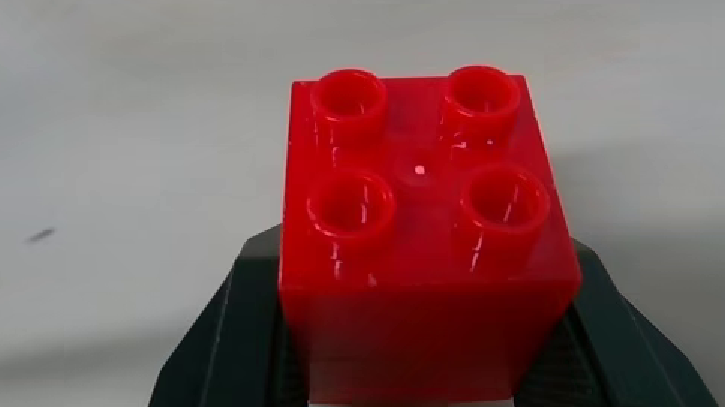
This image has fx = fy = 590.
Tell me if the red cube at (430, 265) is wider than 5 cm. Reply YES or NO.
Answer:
NO
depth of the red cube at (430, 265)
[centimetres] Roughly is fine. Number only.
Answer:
6
